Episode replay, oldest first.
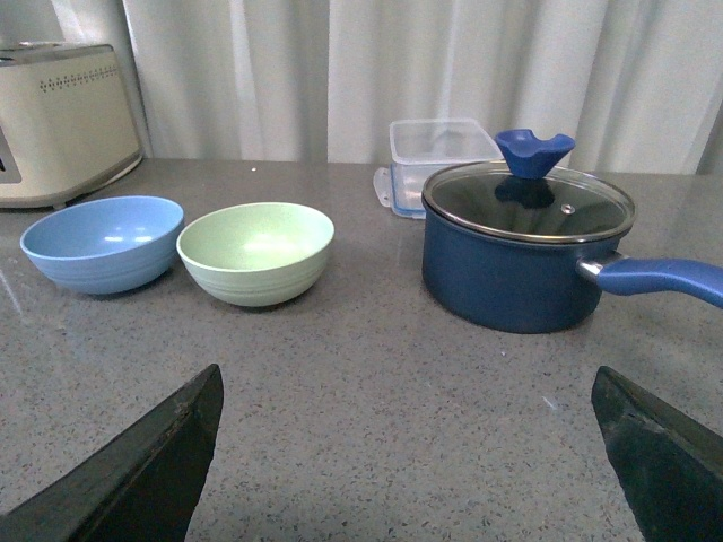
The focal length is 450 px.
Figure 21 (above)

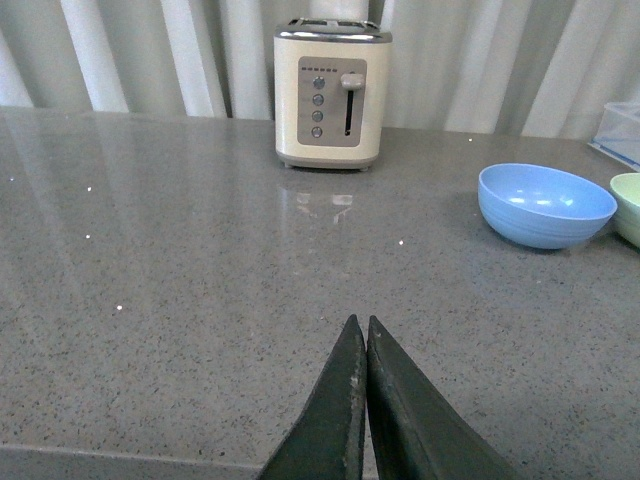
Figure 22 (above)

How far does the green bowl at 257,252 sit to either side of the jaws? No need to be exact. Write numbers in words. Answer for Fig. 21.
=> left by one hundred fourteen millimetres
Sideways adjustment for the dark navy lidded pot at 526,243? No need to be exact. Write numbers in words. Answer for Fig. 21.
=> right by one hundred five millimetres
